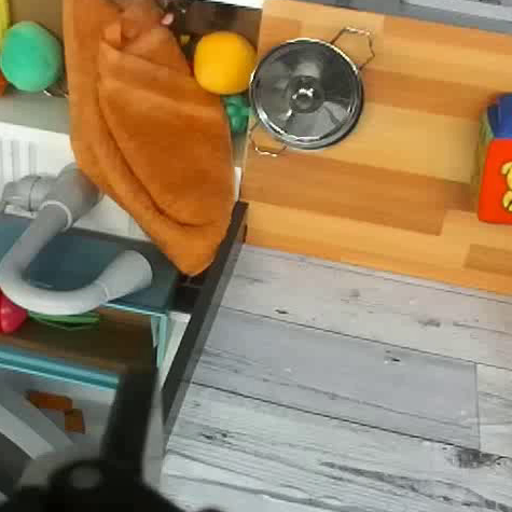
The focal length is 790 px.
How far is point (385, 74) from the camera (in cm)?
70.9
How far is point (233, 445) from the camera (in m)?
0.672
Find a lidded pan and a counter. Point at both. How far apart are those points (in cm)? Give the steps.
Lidded pan: at (307, 92), depth ≈ 70.0 cm
Counter: at (395, 109), depth ≈ 72.5 cm
Offset in the image plane ≈ 8.2 cm
Depth offset = 72.5 - 70.0 = 2.5 cm
Total distance = sqrt(offset in the image plane^2 + depth offset^2) = sqrt(8.2^2 + 2.5^2) = 8.6 cm
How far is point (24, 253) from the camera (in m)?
0.815
